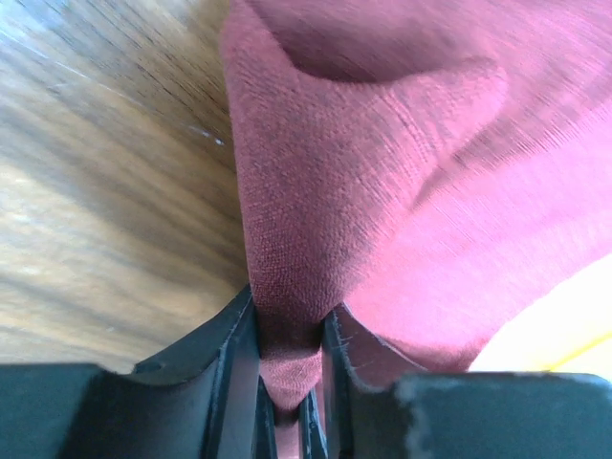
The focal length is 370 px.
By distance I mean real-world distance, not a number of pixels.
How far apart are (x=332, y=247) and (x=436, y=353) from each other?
0.568 feet

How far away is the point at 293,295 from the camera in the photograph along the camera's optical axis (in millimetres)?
125

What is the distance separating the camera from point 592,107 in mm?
147

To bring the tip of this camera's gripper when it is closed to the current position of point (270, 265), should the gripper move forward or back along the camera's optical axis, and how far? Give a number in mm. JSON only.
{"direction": "back", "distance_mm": 28}

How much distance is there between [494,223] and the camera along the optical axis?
6.95 inches

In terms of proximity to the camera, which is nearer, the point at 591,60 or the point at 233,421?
the point at 233,421

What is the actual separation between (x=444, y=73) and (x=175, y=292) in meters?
0.12

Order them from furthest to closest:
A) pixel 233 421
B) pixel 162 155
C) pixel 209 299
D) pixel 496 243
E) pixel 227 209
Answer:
pixel 496 243, pixel 209 299, pixel 227 209, pixel 162 155, pixel 233 421

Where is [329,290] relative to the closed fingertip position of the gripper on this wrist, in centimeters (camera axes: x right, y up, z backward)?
(1.4, 0.5, 2.2)

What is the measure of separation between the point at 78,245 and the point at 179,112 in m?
0.06

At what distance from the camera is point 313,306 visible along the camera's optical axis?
0.13m

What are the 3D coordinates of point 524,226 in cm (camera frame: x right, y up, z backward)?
(10.7, 0.3, -18.7)

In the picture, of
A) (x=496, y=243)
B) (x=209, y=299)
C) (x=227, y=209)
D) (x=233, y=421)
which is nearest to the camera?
(x=233, y=421)

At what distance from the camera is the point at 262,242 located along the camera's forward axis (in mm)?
119

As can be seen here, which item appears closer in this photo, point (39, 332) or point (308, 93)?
point (308, 93)

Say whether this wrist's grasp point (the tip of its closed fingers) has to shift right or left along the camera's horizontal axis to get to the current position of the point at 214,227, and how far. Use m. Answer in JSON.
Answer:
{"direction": "left", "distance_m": 0.027}

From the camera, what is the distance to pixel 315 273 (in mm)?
122

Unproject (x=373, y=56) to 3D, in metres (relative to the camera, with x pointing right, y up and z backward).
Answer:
(0.018, 0.051, -0.107)

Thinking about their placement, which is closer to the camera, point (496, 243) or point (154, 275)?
point (154, 275)

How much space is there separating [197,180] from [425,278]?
125 mm

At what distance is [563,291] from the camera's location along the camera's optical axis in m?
0.28

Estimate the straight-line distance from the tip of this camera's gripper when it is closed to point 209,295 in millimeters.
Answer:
36

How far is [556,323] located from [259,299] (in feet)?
0.99

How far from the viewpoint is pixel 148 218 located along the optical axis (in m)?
0.12

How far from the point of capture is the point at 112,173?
109 millimetres

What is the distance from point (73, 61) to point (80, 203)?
1.64 inches

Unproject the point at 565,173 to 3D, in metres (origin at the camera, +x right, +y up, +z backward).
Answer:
(0.117, 0.027, -0.170)
